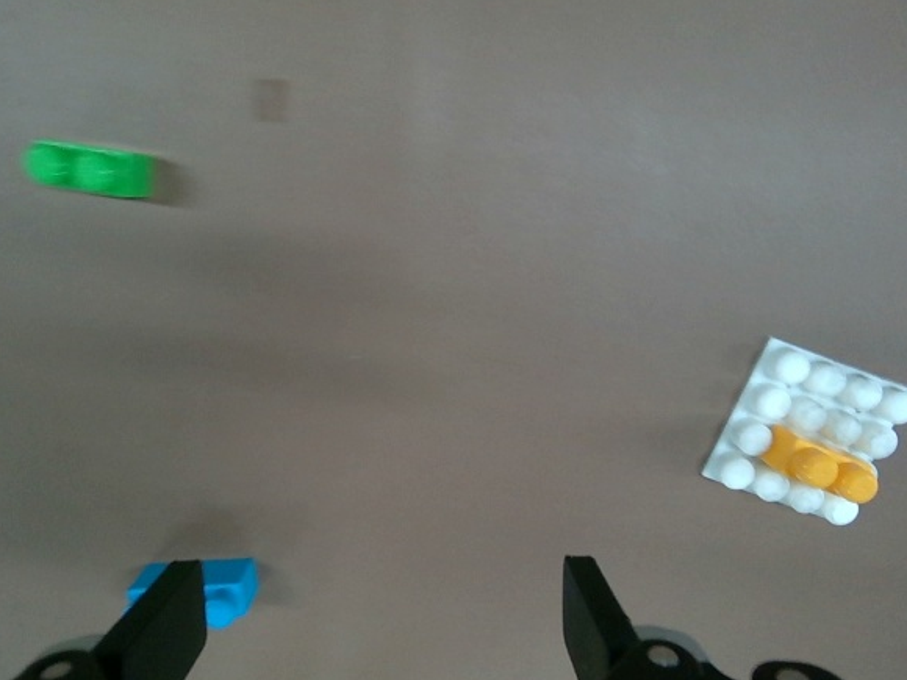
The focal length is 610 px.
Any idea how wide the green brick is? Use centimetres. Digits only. 3.0
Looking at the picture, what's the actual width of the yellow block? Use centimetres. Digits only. 3.1
